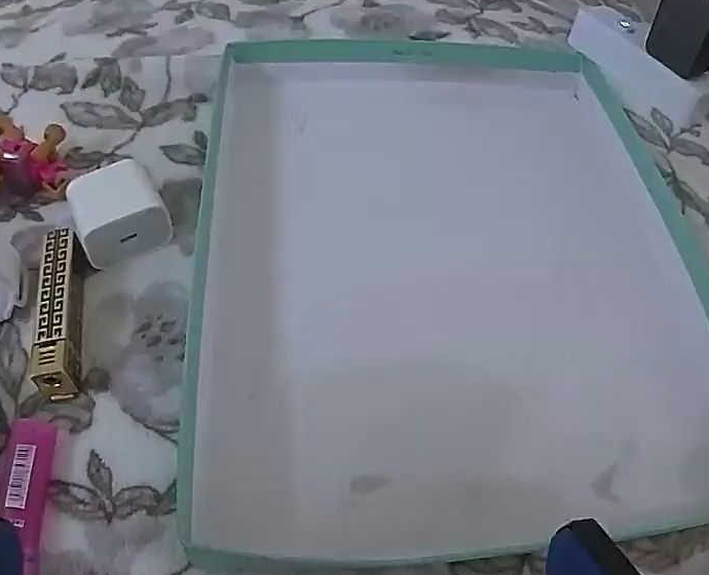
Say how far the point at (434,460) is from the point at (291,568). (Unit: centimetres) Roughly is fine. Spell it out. seven centimetres
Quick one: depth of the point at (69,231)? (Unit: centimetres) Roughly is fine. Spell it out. twenty-seven centimetres
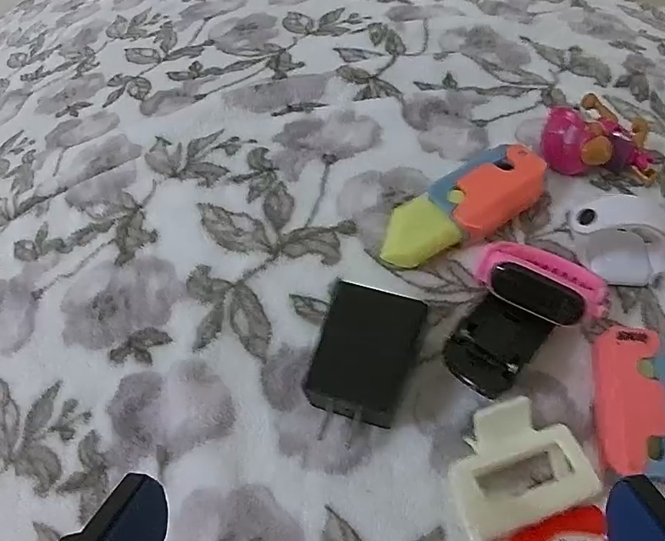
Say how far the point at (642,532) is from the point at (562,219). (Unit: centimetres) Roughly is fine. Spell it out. twenty-two centimetres
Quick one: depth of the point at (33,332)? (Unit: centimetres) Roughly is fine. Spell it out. twenty-seven centimetres
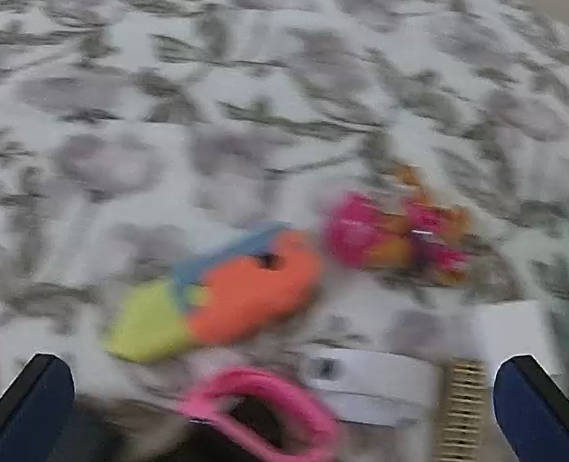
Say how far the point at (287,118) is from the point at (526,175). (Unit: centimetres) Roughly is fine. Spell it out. seventeen centimetres
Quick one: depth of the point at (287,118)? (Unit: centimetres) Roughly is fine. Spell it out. thirty-one centimetres
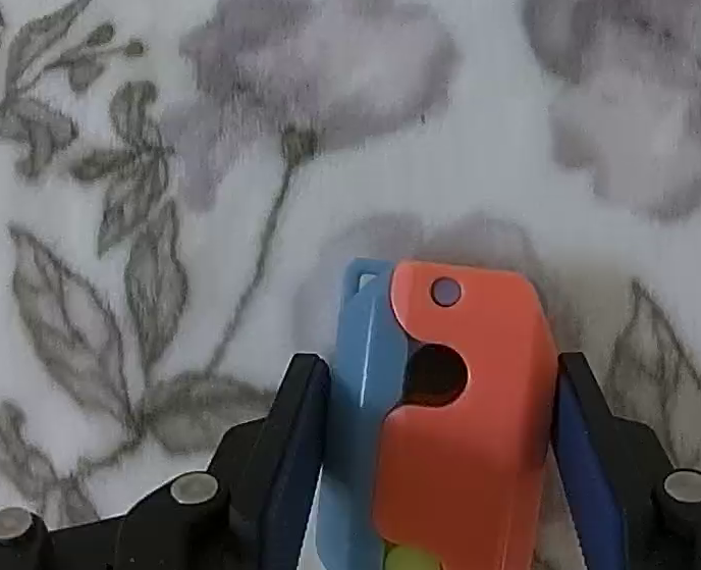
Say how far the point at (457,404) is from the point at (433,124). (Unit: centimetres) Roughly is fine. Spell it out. seven centimetres
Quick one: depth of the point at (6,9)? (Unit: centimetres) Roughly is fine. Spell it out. sixteen centimetres
